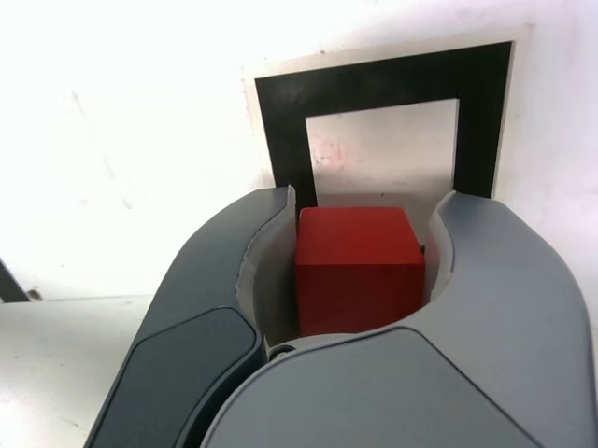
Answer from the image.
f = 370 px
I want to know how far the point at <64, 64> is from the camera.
Around 15.0 centimeters.
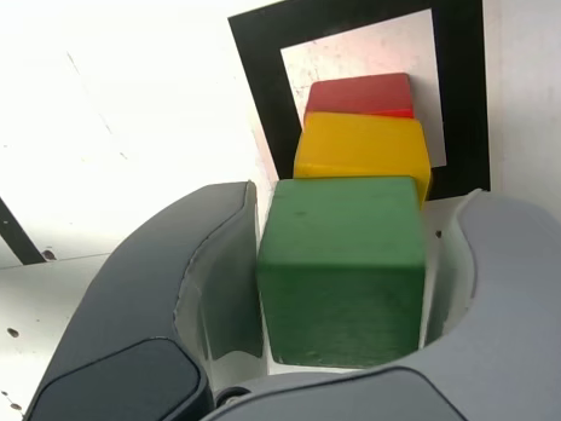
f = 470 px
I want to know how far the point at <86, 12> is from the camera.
Around 20.6 centimeters.
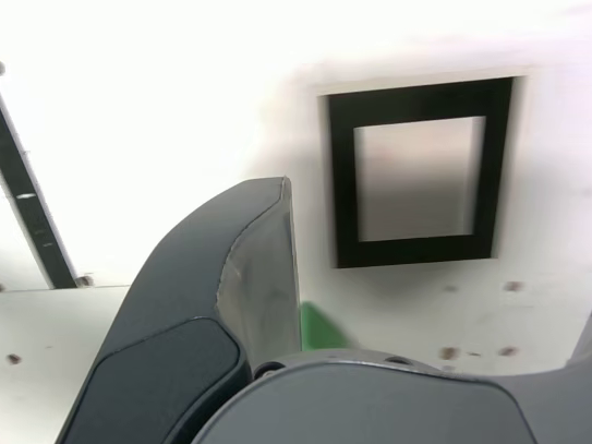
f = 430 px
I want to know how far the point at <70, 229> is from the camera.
Around 25.8 centimeters.
